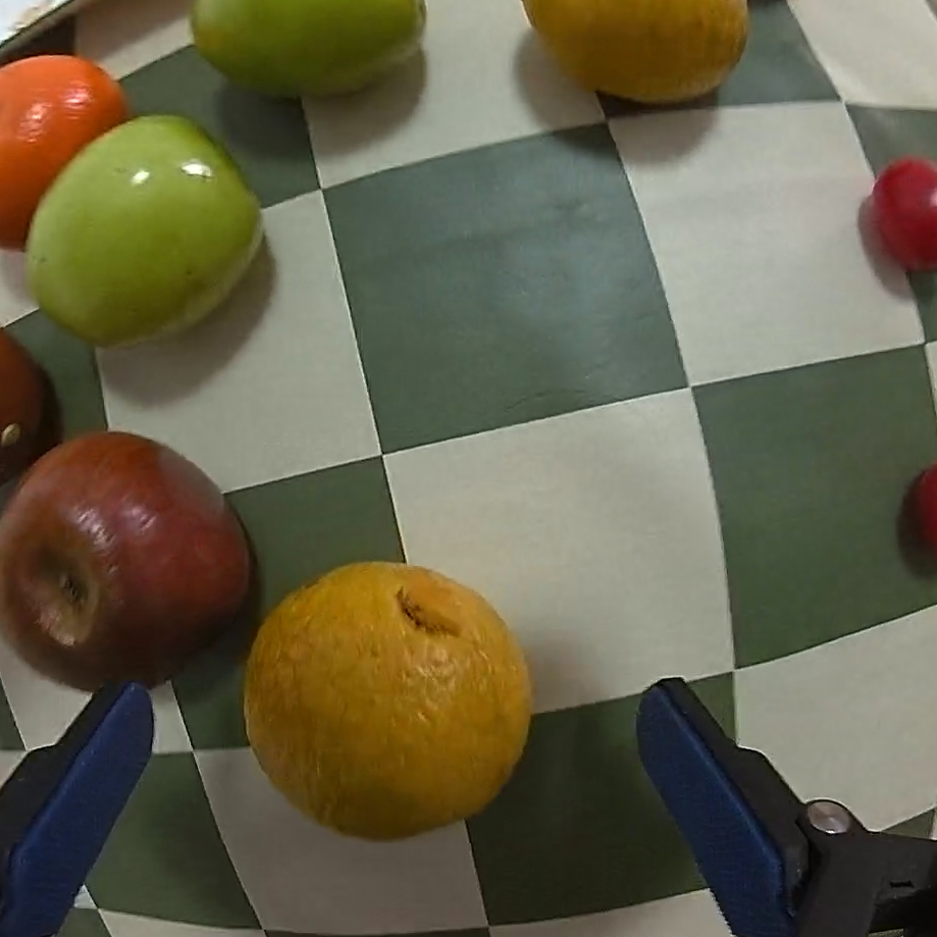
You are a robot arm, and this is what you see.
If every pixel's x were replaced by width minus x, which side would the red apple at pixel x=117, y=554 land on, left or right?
right
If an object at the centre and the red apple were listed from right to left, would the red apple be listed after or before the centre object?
after
